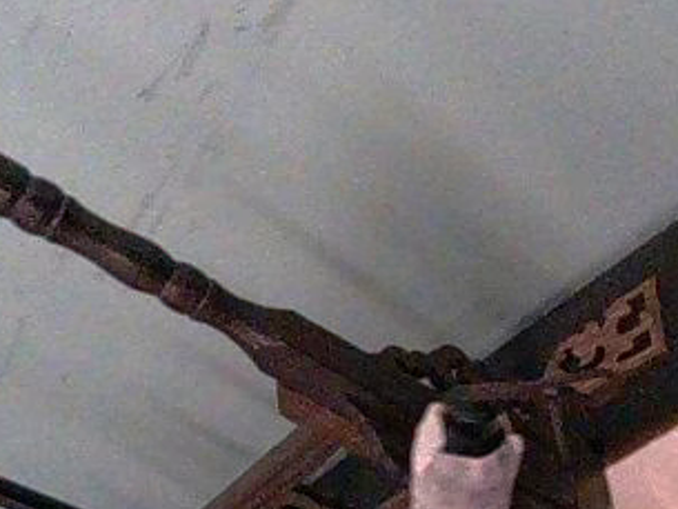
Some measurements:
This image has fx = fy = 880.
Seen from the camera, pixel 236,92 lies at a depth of thirteen inches.
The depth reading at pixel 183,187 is fourteen inches.
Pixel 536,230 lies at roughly fourteen inches from the camera.
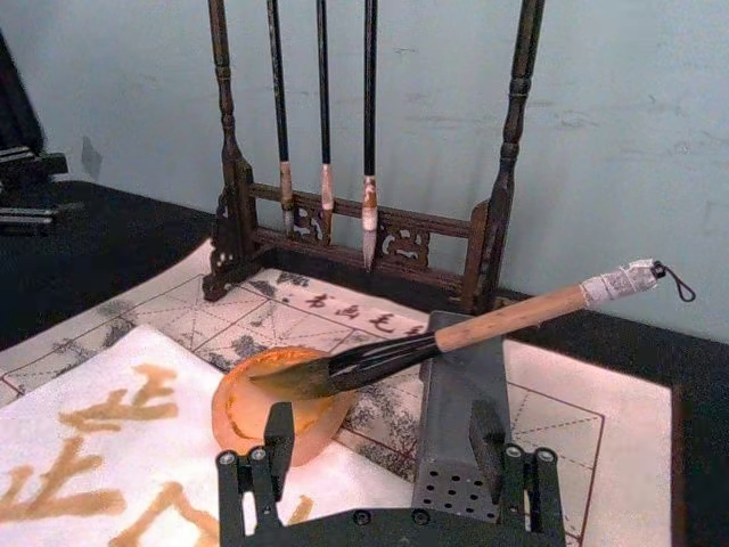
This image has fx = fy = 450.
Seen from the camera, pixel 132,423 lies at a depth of twelve inches.
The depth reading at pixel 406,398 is thirteen inches.
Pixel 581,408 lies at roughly twelve inches from the camera.
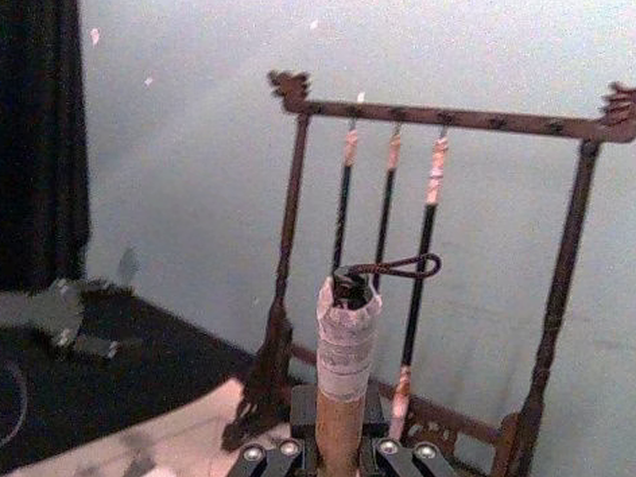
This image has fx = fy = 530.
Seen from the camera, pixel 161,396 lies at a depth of twenty-four inches.
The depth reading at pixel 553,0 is eighteen inches.
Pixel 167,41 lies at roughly thirty-three inches from the camera.
